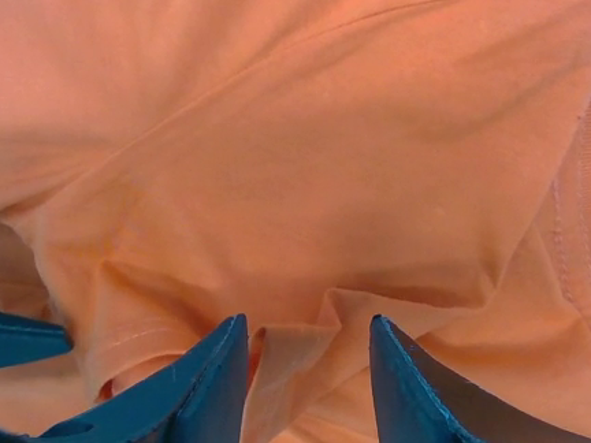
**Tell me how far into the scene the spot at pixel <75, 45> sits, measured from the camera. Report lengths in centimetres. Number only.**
18.5

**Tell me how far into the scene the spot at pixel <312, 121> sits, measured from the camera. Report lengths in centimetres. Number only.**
16.7

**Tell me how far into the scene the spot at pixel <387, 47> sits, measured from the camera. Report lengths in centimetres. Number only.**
15.7

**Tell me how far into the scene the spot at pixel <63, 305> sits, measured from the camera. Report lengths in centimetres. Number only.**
19.4

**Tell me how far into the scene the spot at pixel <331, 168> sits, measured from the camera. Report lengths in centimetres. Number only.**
17.0

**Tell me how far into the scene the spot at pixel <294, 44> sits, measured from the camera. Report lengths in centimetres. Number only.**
16.3

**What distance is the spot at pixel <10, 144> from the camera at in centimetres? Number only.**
19.6

